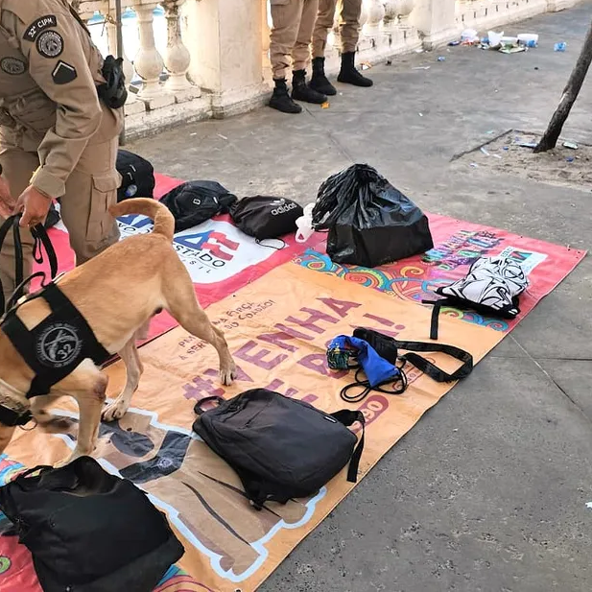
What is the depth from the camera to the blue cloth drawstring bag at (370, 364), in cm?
331.8
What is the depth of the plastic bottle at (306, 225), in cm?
482.4
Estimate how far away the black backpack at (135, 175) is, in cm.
535.2
